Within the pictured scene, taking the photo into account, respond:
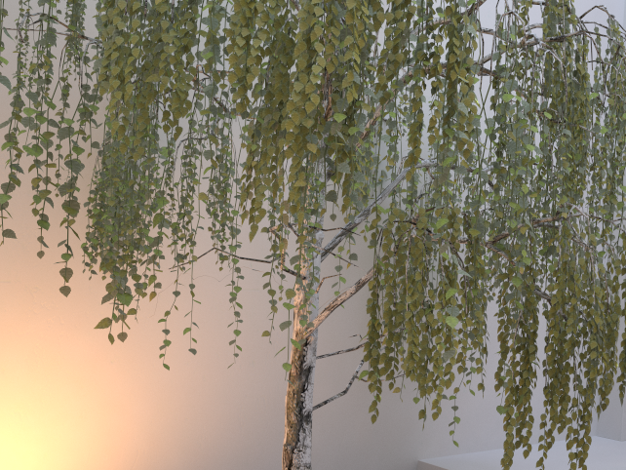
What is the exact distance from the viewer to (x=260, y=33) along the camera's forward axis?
177cm

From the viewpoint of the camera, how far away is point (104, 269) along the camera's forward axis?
263 centimetres

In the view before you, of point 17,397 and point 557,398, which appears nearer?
point 557,398

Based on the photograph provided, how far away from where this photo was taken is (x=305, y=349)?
2825 millimetres

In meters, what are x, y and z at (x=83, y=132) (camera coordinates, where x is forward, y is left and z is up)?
(2.78, 0.64, 0.29)

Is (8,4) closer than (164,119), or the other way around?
(164,119)

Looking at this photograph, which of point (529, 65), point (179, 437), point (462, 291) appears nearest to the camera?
point (462, 291)

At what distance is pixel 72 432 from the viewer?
3058mm

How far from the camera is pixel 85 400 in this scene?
10.1 ft

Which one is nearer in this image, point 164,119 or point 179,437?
point 164,119

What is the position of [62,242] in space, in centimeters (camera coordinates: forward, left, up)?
(271, 68, -3)

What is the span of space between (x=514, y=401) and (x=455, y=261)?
0.58 meters

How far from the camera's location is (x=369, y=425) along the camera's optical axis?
3.56m

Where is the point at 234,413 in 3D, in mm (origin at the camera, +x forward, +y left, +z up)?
(3299, 277, -675)

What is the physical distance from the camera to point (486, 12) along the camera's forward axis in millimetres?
3873

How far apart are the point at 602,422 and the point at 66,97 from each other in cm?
294

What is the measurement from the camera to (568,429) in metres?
2.11

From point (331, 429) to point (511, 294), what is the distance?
5.06ft

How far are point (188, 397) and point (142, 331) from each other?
292 mm

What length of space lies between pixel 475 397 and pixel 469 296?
1879 millimetres

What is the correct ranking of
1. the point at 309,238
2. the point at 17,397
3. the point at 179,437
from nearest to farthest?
the point at 309,238 → the point at 17,397 → the point at 179,437

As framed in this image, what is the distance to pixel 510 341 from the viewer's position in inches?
154

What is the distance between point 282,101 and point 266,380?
5.31 feet
